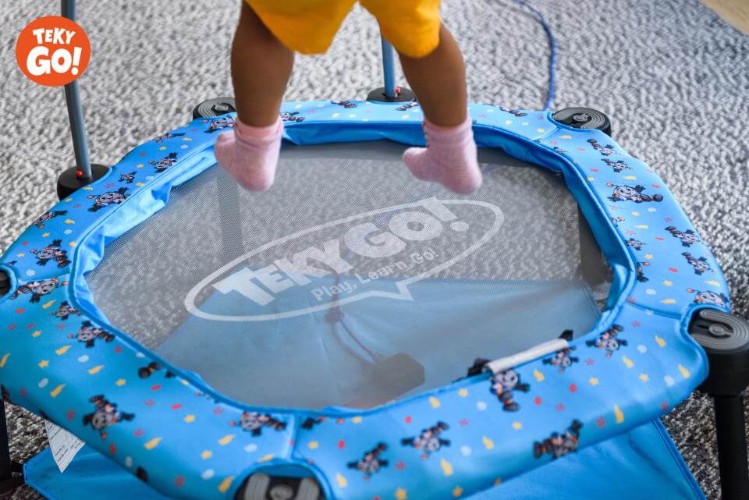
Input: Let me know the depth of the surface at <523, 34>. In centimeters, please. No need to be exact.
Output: 317 cm.
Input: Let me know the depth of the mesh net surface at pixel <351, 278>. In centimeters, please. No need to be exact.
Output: 212 cm.
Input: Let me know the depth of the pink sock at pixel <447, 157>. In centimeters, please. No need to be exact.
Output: 175 cm.
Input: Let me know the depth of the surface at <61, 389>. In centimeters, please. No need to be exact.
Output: 186 cm.
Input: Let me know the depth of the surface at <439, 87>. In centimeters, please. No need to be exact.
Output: 167 cm.
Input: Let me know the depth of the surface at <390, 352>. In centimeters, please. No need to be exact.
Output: 199 cm.
